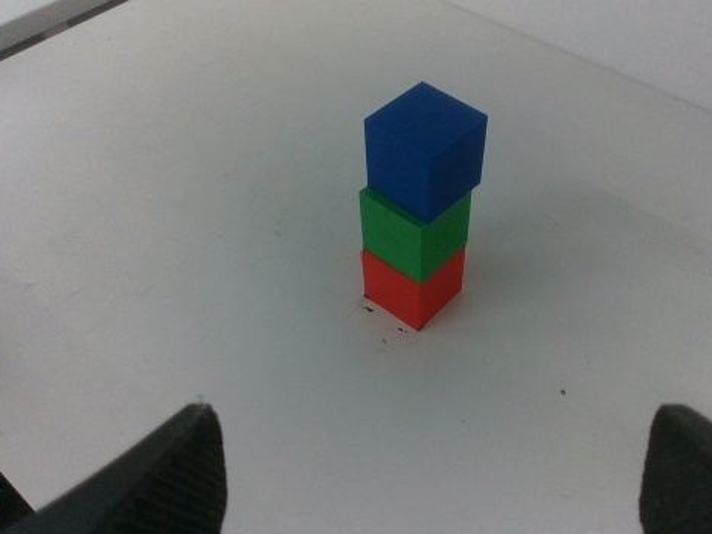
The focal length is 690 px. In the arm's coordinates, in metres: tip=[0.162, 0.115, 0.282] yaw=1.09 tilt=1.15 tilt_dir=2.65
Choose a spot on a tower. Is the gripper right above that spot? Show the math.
Tower: at (420, 200)
Spot straight below the gripper: below the picture
Offset right in the picture ≈ 0.009 m
Offset up in the picture ≈ 0.243 m
Picture right, in the arm's axes = (cos(yaw), sin(yaw)) = (cos(1.09), sin(1.09)) = (0.462, 0.887)
Picture up, in the arm's axes = (-sin(yaw), cos(yaw)) = (-0.887, 0.462)
Move = offset right × picture right + offset up × picture up = 0.009 × (0.462, 0.887) + 0.243 × (-0.887, 0.462) = (-0.211, 0.120) m
New position = tip + move = (0.162, 0.115) + (-0.211, 0.120) = (-0.049, 0.235) m
Distance to move = √((-0.211)² + 0.120²) = 0.243 m
Lined up (within 0.02 m)? 0.243 ≥ 0.02, so no
